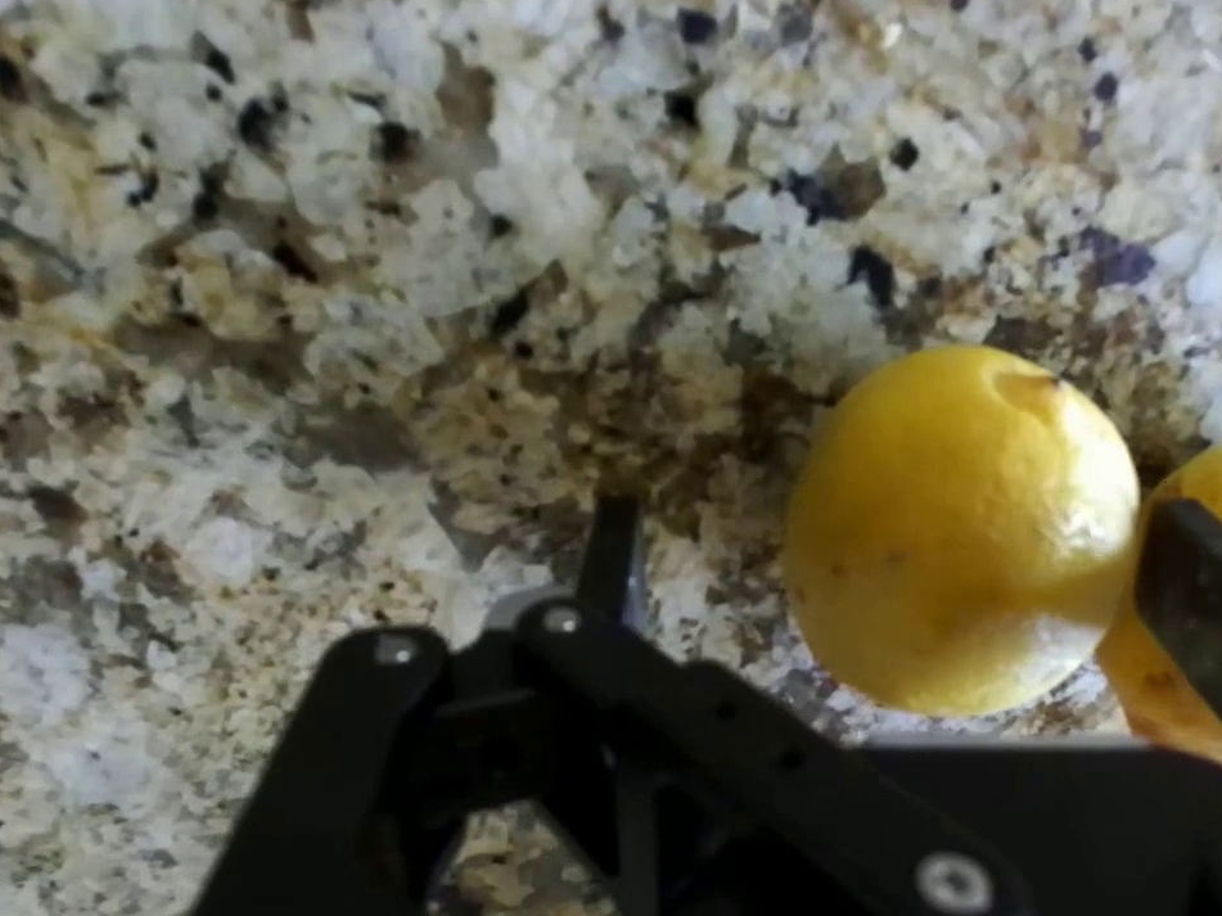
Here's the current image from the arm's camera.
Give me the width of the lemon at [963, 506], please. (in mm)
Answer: 53
